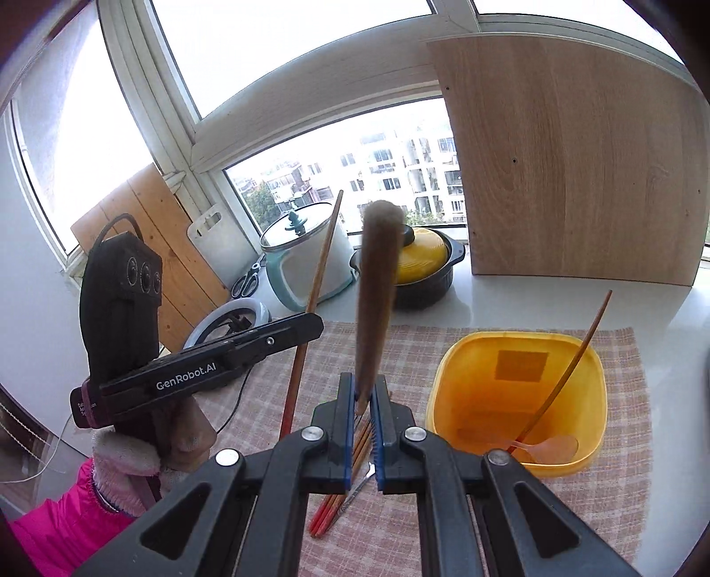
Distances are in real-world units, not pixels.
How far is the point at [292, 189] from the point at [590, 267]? In the real scene, the point at [292, 189] and the point at [590, 267] are separated by 68.8 cm, point to point.
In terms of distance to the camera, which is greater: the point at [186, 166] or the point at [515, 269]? Between the point at [186, 166] and the point at [515, 269], the one lying at greater depth is the point at [186, 166].
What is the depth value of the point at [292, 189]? From the lens, the point at [292, 189] is about 63.7 cm away.
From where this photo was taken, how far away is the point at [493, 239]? The scene depth at the point at [493, 239] is 41.2 cm.
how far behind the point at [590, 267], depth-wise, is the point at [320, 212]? The point at [320, 212] sits deeper in the scene than the point at [590, 267], by 17.0 cm.
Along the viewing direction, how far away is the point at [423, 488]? From where the picture was taken, the point at [423, 488] is about 6.4 cm away.
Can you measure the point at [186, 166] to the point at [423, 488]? The distance from the point at [186, 166] to the point at [423, 488] is 82.2 cm.
